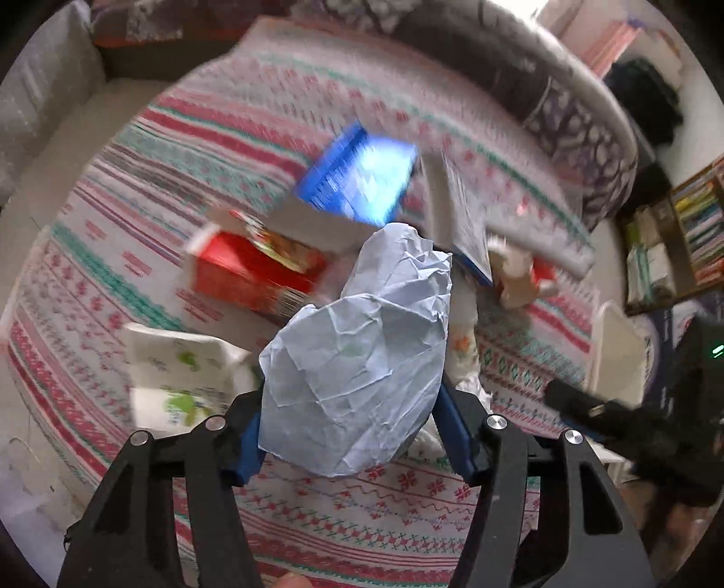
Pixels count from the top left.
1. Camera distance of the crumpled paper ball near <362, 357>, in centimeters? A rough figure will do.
9cm
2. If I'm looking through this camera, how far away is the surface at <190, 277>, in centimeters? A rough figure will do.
15cm
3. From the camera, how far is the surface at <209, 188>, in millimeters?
199mm
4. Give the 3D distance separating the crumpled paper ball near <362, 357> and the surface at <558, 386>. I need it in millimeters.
127mm
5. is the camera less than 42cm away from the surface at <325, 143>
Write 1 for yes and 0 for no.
1
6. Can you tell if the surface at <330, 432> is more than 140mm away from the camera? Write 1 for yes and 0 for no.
0
